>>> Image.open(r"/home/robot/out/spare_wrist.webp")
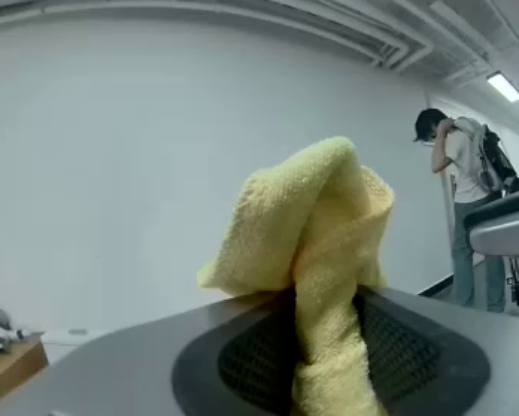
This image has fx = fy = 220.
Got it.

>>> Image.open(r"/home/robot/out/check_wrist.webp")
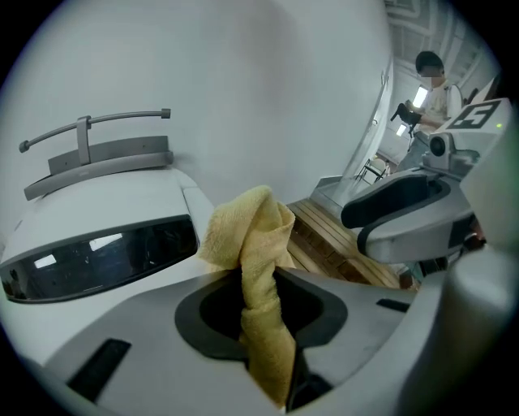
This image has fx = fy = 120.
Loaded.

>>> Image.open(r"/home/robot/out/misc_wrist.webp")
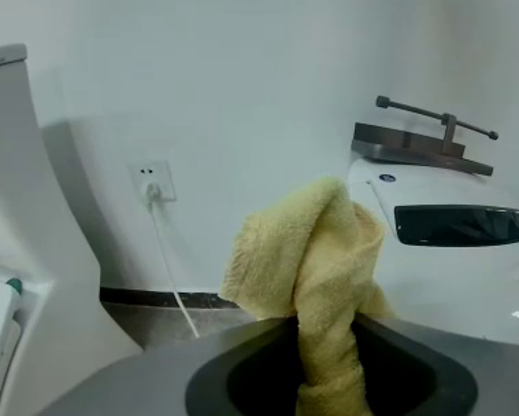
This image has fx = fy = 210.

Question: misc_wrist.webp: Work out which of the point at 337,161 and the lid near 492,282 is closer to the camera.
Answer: The lid near 492,282.

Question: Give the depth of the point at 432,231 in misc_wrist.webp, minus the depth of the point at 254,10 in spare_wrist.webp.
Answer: -110 centimetres.

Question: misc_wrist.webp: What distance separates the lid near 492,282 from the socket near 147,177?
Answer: 57 centimetres.

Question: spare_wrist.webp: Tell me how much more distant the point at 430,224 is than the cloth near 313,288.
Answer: 161 centimetres.

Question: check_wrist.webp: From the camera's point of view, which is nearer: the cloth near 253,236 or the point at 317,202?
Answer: The cloth near 253,236.

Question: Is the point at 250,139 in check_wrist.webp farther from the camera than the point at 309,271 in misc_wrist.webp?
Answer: Yes.

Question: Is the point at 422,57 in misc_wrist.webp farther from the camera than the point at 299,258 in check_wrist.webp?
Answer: No.

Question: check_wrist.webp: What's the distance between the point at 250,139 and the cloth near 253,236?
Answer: 36 centimetres.

